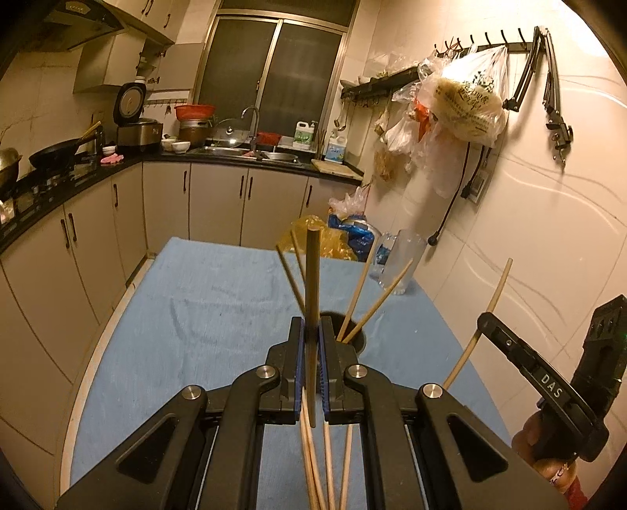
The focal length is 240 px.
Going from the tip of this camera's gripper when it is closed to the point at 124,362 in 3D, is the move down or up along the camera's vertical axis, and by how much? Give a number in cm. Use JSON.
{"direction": "down", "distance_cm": 11.8}

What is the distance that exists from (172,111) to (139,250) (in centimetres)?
112.5

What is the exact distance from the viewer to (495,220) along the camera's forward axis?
530 mm

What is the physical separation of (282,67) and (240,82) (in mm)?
367

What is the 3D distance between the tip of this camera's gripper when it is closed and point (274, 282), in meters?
0.40

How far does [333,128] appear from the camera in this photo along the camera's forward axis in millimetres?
1696

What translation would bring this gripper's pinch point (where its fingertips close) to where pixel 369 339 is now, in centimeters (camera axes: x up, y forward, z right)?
(-11.6, 31.2, 11.2)

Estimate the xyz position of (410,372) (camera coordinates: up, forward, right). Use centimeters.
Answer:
(-20.4, 38.6, 18.2)

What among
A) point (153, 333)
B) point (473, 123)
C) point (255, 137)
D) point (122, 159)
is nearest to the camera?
point (153, 333)

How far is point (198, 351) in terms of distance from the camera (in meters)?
0.33

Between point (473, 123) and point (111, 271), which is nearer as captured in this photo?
point (473, 123)

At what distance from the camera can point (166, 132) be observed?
1.49 metres

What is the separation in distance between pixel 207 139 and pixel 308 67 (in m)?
1.03

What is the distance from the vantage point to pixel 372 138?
134.1cm

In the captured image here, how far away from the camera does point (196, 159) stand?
124.9 cm

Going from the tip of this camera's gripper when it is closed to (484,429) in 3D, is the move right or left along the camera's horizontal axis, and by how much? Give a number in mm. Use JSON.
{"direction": "right", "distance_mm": 49}

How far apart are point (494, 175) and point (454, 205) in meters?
0.20

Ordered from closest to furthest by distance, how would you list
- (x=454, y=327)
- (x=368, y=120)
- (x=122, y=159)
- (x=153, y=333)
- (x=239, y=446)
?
(x=239, y=446) → (x=153, y=333) → (x=454, y=327) → (x=122, y=159) → (x=368, y=120)

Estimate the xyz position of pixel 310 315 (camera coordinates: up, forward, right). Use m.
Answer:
(-0.025, 0.111, -0.001)

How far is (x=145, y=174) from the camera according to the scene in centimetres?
120.6

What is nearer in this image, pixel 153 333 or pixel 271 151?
pixel 153 333

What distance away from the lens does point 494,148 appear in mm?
506

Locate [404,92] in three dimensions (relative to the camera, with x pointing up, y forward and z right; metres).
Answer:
(0.697, 0.765, 0.384)

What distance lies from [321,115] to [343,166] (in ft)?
1.77

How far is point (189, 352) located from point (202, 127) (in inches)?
65.99

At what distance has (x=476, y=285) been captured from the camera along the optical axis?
58.7 cm

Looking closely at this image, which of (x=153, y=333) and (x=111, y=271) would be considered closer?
(x=153, y=333)
